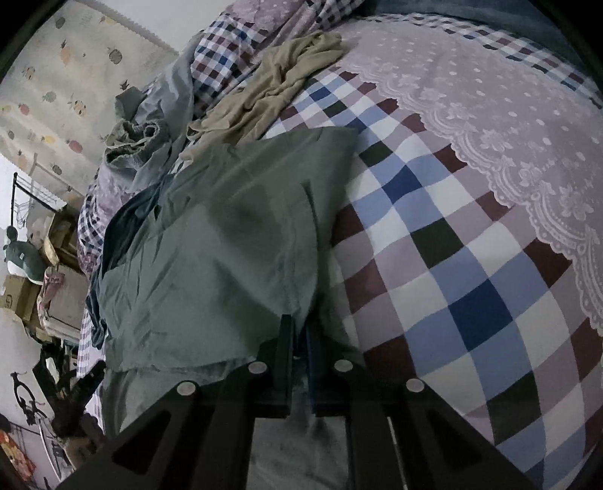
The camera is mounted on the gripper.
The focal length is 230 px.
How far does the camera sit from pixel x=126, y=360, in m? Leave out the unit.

0.207

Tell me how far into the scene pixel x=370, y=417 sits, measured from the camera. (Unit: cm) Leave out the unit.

5.3

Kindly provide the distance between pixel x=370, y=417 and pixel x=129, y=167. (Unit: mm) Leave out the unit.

731

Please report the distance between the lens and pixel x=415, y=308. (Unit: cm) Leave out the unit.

9.9

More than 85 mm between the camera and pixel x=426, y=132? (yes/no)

yes

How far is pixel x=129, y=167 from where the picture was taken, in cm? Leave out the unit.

48.8

